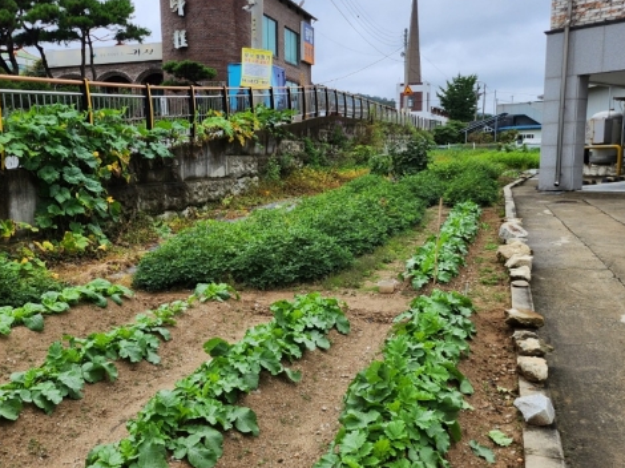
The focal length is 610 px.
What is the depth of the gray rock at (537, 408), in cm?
387.1
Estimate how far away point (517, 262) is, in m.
7.79
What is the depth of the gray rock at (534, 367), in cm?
453.5
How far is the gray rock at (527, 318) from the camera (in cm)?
559.0
